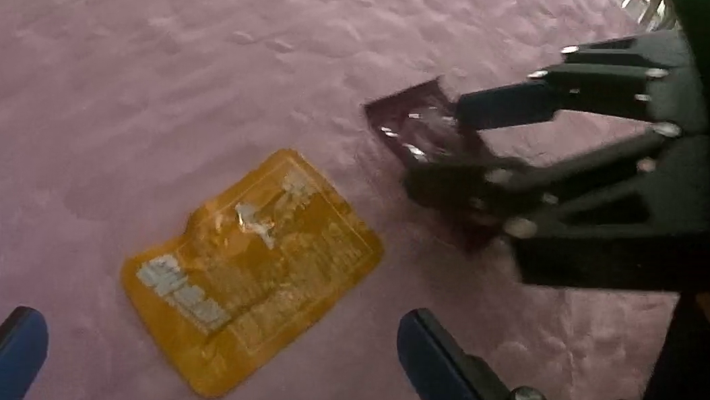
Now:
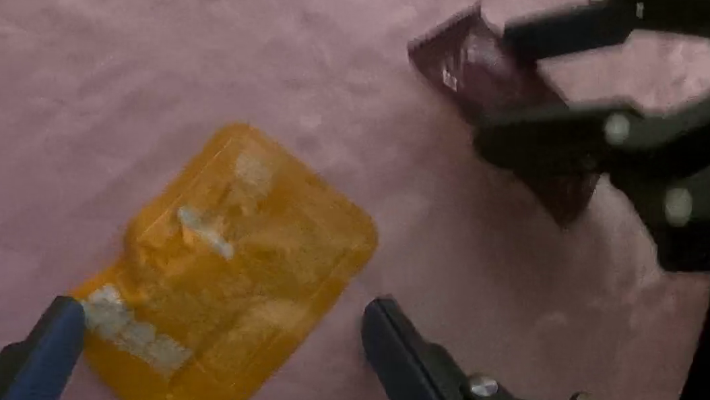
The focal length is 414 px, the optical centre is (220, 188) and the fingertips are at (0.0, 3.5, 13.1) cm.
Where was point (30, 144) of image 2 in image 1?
[111, 132]
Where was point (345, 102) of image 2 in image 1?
[372, 149]
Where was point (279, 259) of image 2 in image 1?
[307, 257]
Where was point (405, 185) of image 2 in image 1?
[411, 219]
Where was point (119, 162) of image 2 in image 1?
[191, 160]
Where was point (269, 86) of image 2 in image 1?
[317, 125]
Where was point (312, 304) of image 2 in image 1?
[326, 296]
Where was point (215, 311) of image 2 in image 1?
[252, 288]
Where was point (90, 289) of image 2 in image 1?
[152, 256]
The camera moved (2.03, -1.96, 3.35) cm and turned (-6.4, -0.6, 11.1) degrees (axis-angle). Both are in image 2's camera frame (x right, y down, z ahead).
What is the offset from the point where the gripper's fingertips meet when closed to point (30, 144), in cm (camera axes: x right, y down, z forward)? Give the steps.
Match in image 1: (111, 132)
Lens distortion: too large to triangulate
Estimated depth ≈ 14.4 cm
Right of the camera ≈ -7.2 cm
Down from the camera ≈ -1.6 cm
Offset = (right, down, depth) − fingertips = (-7.2, -1.6, 14.4) − (0.0, 3.5, 13.1) = (-7.2, -5.1, 1.3) cm
Between the fingers? no
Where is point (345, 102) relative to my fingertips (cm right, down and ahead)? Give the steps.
Match in image 1: (372, 149)
Lens distortion: small
Corrected for the turn = (372, 149) rotated by (6.4, 0.6, -11.1) degrees = (365, 72)
Parallax in y = 72 − 102 = -30 px
Pixels from centre = 72 − 188 = -116 px
Depth = (focal length × move down − pixels from centre × move ahead) / parallax = (414 × (-1.96) − (-116) × 3.35) / (-30) = (-811.44 − (-388.6)) / (-30) = -422.84 / (-30) = 14.1 cm
Right of the camera ≈ 4.5 cm
Down from the camera ≈ -3.1 cm
Offset = (right, down, depth) − fingertips = (4.5, -3.1, 14.1) − (0.0, 3.5, 13.1) = (4.5, -6.6, 1.0) cm
Between the fingers? no
